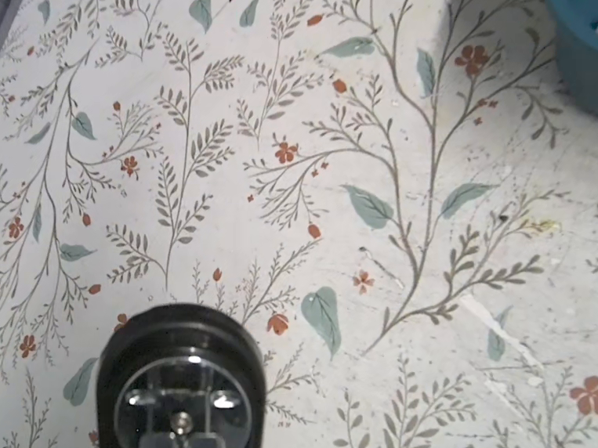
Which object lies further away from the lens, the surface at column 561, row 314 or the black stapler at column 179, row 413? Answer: The surface at column 561, row 314
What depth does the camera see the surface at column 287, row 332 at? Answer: About 291 millimeters
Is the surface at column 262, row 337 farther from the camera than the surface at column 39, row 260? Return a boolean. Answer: False
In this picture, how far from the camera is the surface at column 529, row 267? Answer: About 272 millimeters
